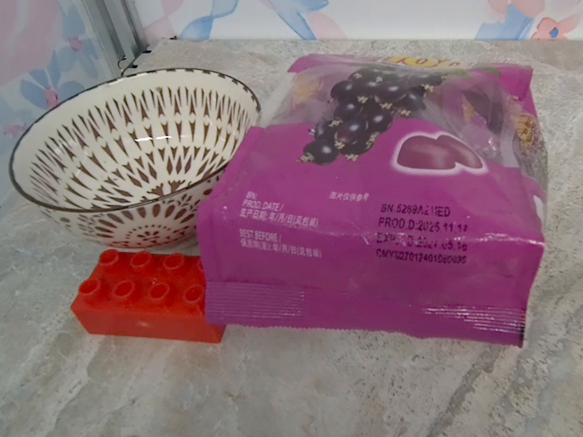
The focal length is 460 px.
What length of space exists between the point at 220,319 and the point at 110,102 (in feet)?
0.48

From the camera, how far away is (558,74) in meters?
0.32

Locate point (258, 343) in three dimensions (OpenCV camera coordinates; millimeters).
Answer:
(-13, 52, 213)

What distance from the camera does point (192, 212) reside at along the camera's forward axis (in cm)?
20.7

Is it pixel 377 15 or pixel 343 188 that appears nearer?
pixel 343 188

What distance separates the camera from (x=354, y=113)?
7.88 inches

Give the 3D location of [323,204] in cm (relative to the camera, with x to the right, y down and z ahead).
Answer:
(1.3, -0.5, 17.3)

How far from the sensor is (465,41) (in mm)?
383

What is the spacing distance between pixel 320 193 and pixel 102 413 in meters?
0.12

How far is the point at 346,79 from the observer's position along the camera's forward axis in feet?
0.72

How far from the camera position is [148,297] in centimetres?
21.3

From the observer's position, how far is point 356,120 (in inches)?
7.75

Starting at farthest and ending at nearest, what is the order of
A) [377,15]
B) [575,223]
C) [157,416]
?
[377,15] → [575,223] → [157,416]

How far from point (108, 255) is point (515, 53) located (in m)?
0.33

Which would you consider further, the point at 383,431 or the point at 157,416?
the point at 157,416

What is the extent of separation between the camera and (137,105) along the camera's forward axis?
27.9 cm

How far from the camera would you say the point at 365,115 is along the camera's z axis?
0.646 feet

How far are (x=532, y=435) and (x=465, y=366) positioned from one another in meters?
0.03

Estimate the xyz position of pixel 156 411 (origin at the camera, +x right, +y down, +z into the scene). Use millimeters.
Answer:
(-53, 73, 202)

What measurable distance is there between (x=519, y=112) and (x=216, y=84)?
164 mm

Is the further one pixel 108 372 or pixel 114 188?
pixel 114 188

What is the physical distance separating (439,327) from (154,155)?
19.0 centimetres

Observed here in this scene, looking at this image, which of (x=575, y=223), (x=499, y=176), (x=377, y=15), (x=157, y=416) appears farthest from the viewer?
(x=377, y=15)
